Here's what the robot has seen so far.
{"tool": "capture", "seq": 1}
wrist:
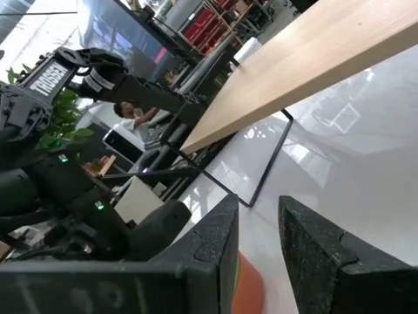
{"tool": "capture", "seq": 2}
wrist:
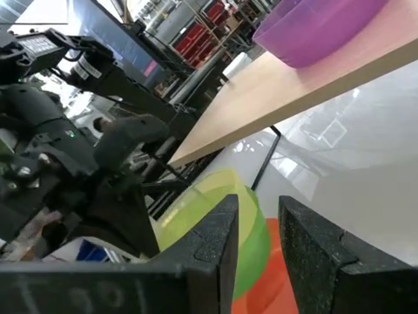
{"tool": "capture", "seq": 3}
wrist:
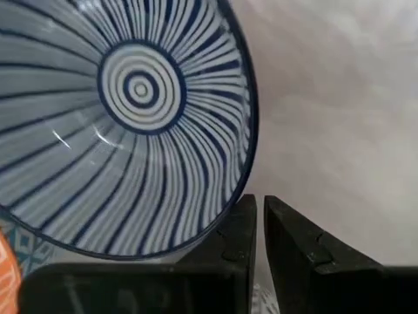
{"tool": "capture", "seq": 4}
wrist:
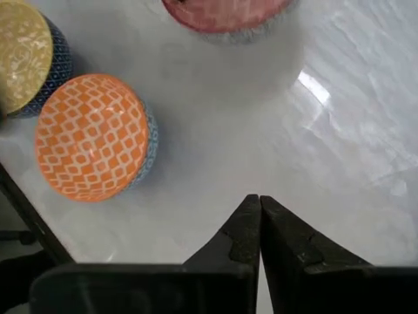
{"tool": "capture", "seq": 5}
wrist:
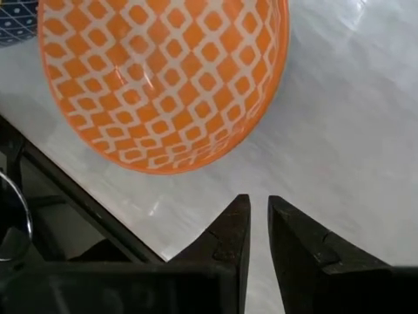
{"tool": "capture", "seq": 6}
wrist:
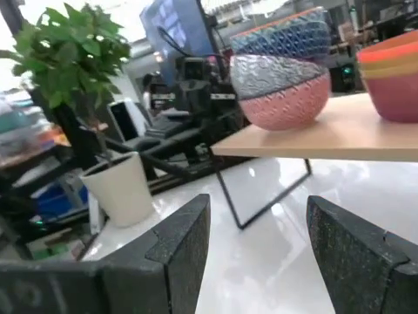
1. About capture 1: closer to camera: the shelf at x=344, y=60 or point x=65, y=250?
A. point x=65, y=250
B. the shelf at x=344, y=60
B. the shelf at x=344, y=60
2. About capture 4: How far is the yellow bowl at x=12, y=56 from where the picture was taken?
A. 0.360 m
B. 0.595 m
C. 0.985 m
A. 0.360 m
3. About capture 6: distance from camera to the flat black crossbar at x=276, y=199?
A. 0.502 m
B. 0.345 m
A. 0.502 m
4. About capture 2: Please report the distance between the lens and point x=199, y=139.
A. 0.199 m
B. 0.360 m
B. 0.360 m
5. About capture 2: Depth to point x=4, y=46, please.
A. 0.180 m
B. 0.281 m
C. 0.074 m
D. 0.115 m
B. 0.281 m
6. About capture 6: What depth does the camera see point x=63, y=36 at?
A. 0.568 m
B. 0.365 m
A. 0.568 m
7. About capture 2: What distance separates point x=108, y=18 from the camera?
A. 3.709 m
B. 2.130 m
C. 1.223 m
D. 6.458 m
C. 1.223 m
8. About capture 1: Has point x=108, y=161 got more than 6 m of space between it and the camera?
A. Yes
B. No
B. No
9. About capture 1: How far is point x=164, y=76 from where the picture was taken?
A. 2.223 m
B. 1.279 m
B. 1.279 m
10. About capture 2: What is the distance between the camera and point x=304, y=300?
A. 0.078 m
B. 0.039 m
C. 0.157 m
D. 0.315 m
A. 0.078 m
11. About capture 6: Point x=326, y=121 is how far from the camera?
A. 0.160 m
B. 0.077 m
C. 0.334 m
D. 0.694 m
C. 0.334 m
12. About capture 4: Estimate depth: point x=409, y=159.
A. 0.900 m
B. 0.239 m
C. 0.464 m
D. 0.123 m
B. 0.239 m
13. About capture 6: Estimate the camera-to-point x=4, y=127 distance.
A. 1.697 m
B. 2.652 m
B. 2.652 m
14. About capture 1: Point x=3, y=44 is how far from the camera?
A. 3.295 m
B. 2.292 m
A. 3.295 m
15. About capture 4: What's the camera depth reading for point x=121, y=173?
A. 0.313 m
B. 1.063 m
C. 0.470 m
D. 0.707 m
A. 0.313 m
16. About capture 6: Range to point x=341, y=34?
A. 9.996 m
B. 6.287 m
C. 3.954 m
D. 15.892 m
C. 3.954 m
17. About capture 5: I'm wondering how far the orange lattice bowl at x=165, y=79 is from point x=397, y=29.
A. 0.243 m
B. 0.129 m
B. 0.129 m
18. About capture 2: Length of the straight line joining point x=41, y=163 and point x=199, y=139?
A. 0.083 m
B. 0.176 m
B. 0.176 m
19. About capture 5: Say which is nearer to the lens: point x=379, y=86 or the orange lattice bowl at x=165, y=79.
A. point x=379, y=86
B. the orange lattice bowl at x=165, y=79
A. point x=379, y=86
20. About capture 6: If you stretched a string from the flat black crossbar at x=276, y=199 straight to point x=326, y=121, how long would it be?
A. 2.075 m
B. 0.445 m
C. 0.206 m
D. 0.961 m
C. 0.206 m
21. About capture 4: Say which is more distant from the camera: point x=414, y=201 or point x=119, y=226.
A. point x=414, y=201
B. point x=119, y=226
B. point x=119, y=226
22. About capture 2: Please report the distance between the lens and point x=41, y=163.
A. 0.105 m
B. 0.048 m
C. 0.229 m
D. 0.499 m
C. 0.229 m
